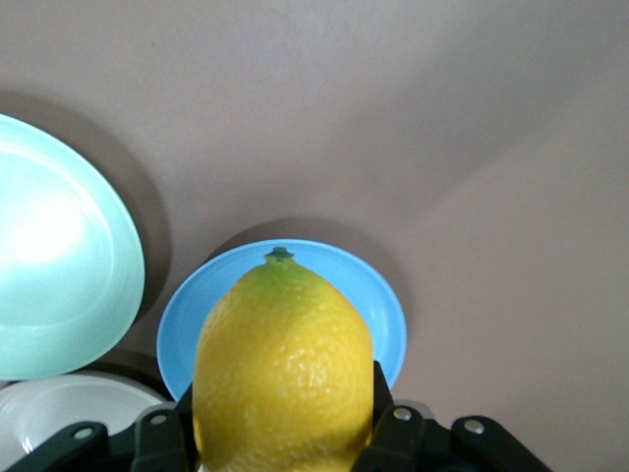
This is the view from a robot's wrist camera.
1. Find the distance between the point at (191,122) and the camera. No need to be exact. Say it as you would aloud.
Twenty-six centimetres.
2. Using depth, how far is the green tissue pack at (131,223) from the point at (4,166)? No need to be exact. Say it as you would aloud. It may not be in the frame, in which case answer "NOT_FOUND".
NOT_FOUND
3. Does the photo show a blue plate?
Yes.
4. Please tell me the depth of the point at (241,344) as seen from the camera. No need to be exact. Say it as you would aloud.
Eleven centimetres.
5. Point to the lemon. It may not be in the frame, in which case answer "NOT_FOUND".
(283,363)
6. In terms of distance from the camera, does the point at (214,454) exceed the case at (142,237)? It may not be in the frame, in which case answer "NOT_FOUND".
NOT_FOUND
